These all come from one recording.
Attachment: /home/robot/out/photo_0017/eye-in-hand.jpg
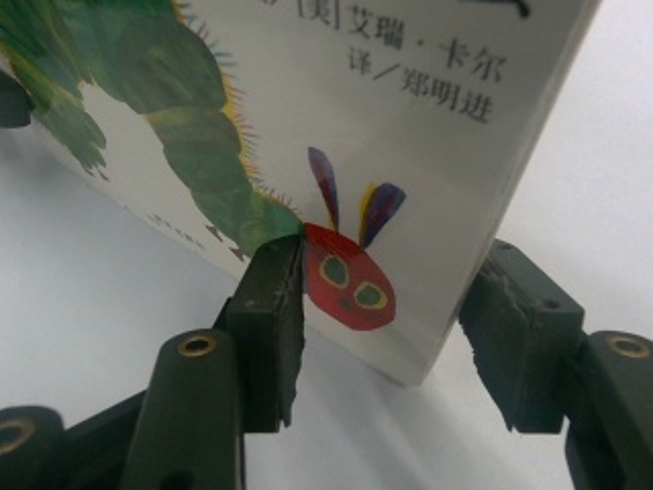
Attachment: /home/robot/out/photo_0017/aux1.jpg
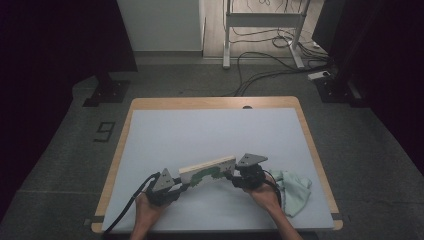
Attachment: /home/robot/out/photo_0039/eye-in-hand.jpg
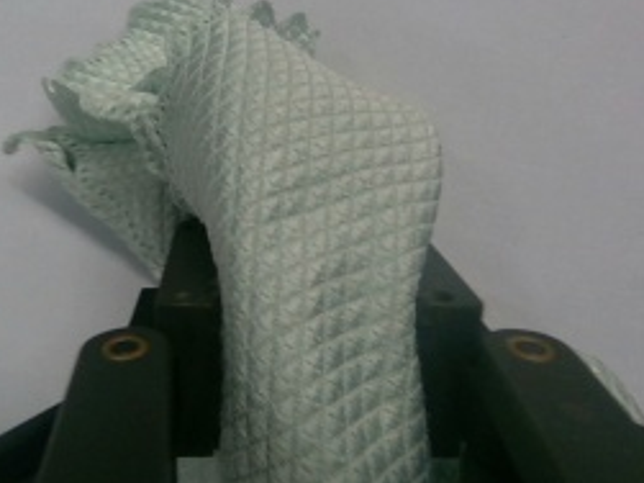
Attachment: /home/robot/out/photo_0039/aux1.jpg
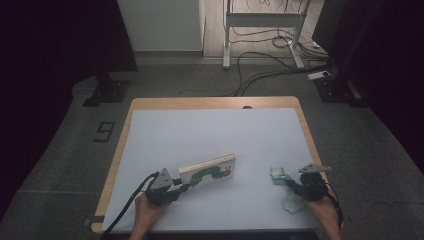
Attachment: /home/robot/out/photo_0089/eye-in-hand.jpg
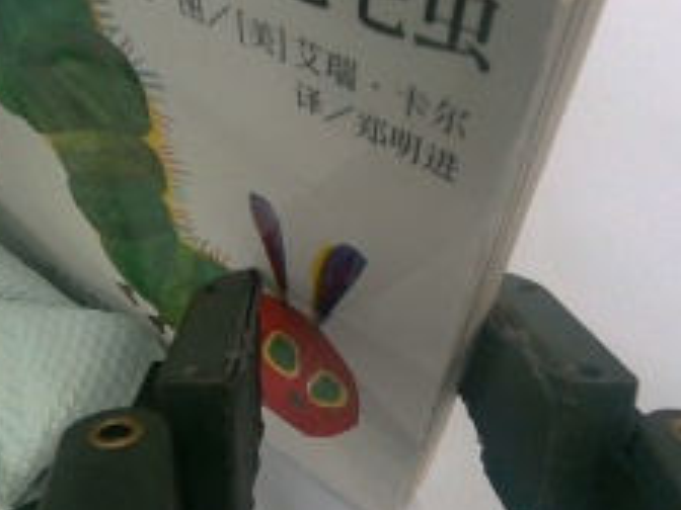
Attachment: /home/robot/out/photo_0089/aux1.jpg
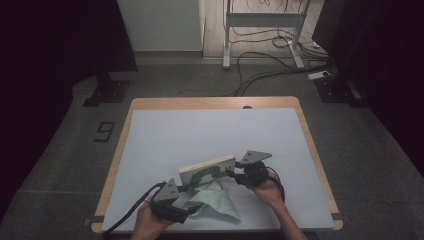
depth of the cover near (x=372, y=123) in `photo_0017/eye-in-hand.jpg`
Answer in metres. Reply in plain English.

Looks like 0.058 meters.

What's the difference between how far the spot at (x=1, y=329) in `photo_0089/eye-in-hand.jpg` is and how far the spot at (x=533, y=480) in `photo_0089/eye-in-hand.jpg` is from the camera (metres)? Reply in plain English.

That's about 0.091 meters.

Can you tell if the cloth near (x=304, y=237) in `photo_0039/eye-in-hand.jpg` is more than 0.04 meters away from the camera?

yep

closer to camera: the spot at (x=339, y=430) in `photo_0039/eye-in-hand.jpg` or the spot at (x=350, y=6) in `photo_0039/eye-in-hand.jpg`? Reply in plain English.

Closer: the spot at (x=339, y=430) in `photo_0039/eye-in-hand.jpg`

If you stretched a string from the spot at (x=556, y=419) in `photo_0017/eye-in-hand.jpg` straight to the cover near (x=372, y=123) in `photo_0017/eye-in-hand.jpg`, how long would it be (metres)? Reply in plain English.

Roughly 0.058 meters in a straight line.

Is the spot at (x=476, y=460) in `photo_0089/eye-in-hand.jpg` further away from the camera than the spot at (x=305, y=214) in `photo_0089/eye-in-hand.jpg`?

yep

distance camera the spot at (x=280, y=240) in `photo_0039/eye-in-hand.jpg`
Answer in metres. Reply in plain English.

Depth: 0.073 meters.

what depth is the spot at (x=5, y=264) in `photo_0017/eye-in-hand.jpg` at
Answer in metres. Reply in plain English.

0.166 meters or so.

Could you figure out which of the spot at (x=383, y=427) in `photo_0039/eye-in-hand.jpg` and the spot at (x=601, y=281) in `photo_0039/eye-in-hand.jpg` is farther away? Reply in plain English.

The spot at (x=601, y=281) in `photo_0039/eye-in-hand.jpg`, it's more distant.

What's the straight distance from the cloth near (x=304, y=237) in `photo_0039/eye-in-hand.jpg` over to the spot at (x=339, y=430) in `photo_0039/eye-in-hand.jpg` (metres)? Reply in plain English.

Roughly 0.024 meters.

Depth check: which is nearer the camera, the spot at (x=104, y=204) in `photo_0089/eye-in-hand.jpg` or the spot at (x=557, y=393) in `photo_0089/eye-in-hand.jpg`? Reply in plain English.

It looks like the spot at (x=557, y=393) in `photo_0089/eye-in-hand.jpg` is nearer.

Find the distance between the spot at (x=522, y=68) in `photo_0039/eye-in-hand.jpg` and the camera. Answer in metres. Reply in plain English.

0.150 meters or so.

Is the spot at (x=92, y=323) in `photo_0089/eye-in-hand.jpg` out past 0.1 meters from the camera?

yep

